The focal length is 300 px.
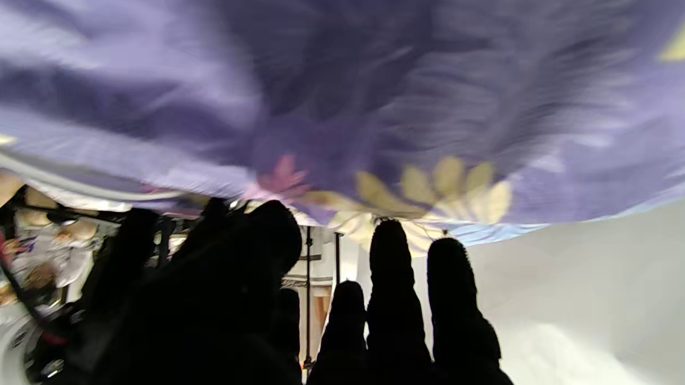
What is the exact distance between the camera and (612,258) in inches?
18.71

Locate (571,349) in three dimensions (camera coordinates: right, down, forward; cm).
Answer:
(36.8, 25.1, 48.0)

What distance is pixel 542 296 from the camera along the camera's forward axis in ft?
1.729

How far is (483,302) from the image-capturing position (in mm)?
604

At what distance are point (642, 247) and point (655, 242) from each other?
0.055ft

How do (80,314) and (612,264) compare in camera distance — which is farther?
(612,264)

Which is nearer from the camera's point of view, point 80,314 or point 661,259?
point 80,314

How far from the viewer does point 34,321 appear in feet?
0.647

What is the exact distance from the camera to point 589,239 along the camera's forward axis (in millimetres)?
501

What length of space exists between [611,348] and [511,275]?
171 mm

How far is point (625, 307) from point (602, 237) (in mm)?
108

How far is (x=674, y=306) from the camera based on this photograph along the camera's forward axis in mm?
421

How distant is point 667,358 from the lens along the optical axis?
1.343 ft

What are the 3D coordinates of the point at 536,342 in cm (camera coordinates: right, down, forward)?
(33.4, 26.0, 51.8)

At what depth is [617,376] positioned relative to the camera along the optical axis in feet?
1.435

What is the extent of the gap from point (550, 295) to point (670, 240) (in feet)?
0.585

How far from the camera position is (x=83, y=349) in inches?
7.66

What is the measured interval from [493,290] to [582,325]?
0.149m

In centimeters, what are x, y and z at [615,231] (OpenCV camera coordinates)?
(42.8, 6.2, 48.1)
